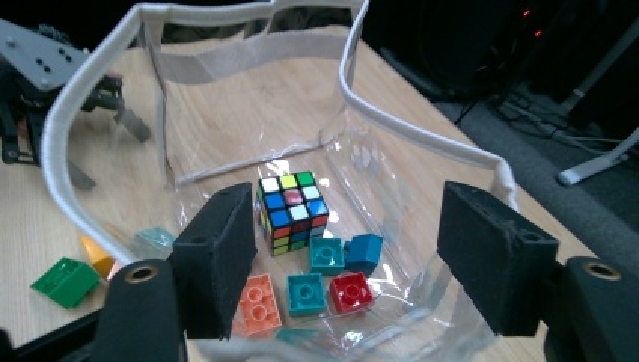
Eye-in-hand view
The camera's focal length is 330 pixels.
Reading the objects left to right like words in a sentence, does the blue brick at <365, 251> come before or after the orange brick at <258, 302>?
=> after
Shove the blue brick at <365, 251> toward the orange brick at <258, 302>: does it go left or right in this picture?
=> left
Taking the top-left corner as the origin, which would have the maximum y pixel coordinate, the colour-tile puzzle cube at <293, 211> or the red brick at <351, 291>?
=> the red brick
